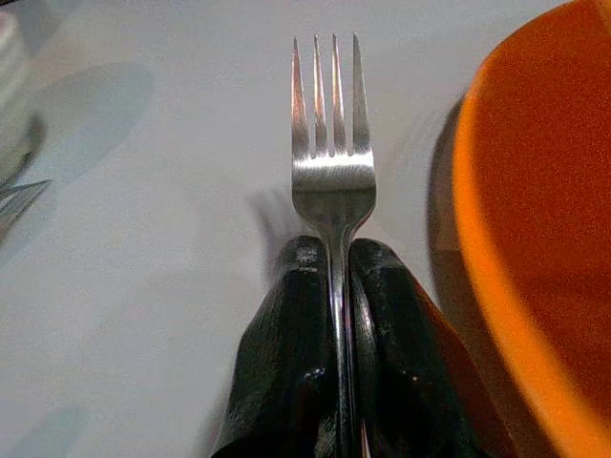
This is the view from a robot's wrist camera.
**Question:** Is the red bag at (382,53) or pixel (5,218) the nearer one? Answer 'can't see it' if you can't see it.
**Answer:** can't see it

